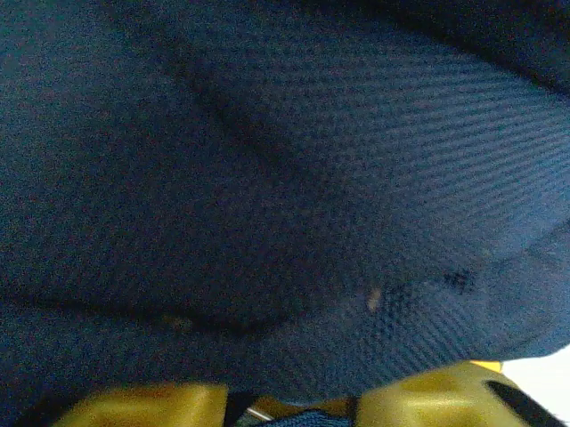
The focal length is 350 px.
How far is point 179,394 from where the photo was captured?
0.06 meters

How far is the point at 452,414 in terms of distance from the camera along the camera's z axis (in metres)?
0.06

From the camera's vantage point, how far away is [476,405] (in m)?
0.06

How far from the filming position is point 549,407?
149mm

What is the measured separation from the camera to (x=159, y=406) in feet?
0.19

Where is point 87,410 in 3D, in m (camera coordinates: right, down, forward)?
(-0.032, 0.032, 0.057)

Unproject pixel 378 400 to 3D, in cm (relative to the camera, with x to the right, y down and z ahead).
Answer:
(1.7, 3.2, 5.9)

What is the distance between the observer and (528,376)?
0.15m

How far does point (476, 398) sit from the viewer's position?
0.188 ft

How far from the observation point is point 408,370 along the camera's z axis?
0.194ft

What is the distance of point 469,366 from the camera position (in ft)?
0.22
